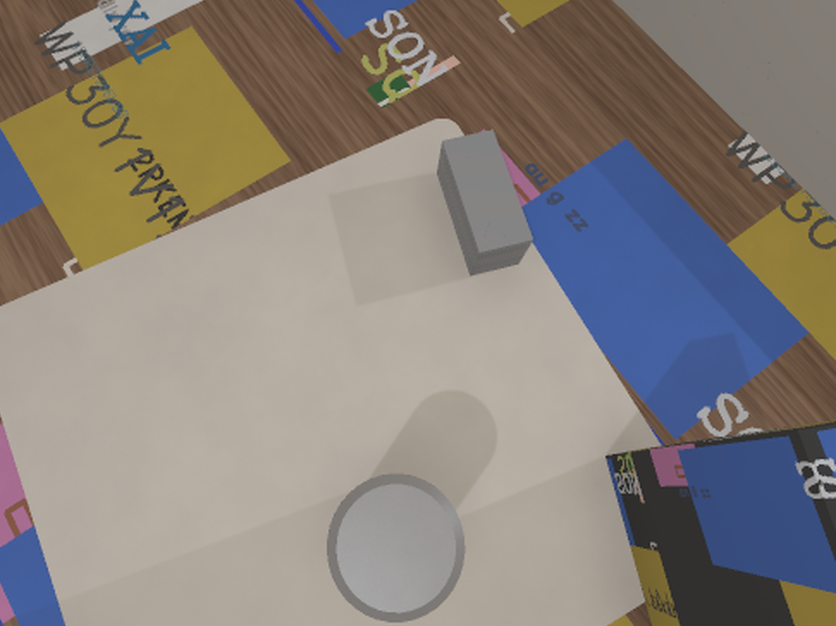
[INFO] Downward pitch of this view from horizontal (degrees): 72 degrees
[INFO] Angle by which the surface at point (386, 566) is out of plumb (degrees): 90 degrees
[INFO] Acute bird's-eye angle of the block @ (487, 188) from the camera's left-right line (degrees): 74 degrees
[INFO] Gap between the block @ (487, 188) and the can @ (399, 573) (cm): 14.4 cm
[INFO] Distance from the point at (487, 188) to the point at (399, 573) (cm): 24.4 cm
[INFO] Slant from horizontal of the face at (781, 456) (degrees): 90 degrees
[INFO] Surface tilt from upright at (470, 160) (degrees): 90 degrees
